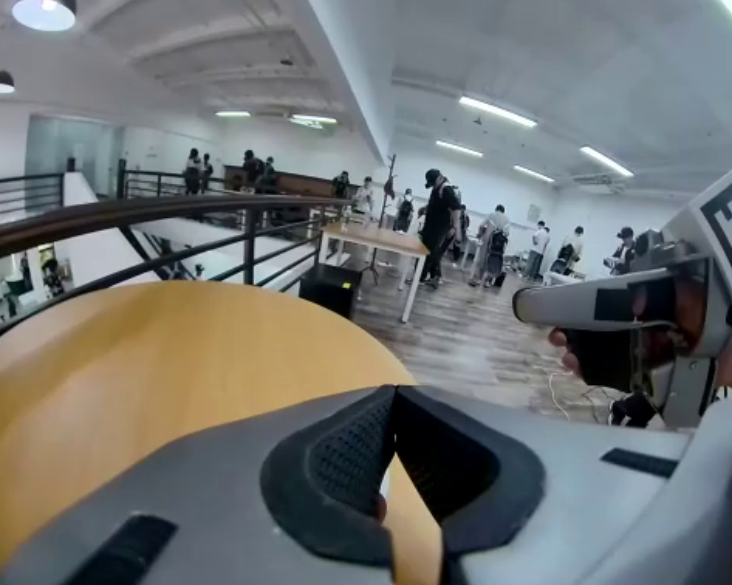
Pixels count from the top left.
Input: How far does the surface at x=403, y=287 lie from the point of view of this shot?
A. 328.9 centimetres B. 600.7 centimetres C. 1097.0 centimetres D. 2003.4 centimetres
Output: A.
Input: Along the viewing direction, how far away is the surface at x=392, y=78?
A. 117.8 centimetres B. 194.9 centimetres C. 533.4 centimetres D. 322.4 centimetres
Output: D.
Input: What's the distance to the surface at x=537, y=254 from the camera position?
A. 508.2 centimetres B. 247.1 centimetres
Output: A.
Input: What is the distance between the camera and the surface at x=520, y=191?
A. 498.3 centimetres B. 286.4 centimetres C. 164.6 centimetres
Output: A.
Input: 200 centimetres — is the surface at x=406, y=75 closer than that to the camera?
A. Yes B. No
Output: B.
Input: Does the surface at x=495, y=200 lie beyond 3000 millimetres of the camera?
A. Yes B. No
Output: A.
